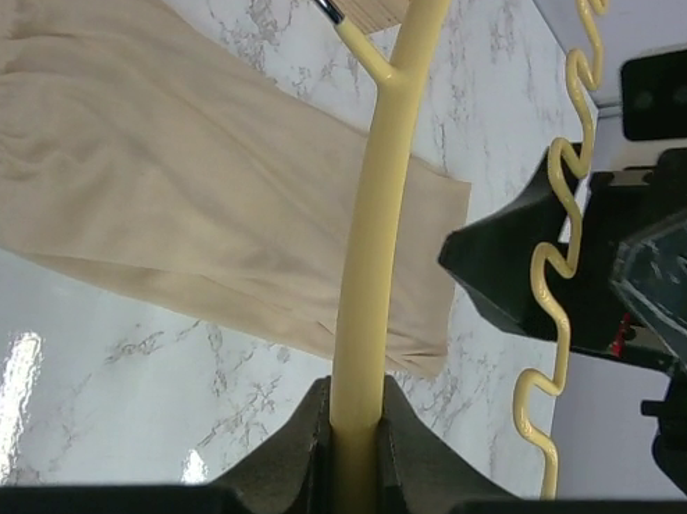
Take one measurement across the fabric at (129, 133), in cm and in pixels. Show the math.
Actual size: about 17.2 cm
Endpoints: (83, 279), (169, 9)
Apparent size = sqrt((169 - 83)^2 + (279 - 9)^2) = 283 px
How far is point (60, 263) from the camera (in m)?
0.30
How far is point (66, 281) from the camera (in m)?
0.31
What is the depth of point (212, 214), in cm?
35.2
